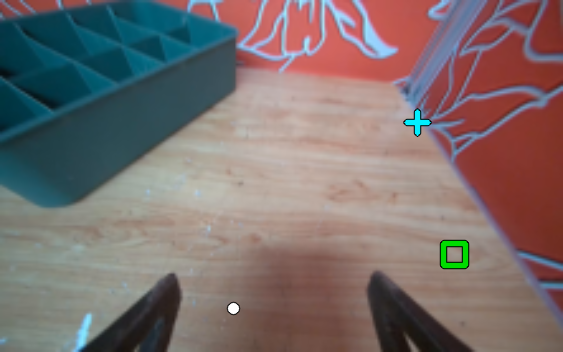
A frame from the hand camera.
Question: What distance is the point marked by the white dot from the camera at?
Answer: 154 mm.

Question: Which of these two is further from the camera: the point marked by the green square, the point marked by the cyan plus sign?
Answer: The point marked by the cyan plus sign.

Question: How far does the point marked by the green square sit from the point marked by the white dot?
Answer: 217 mm.

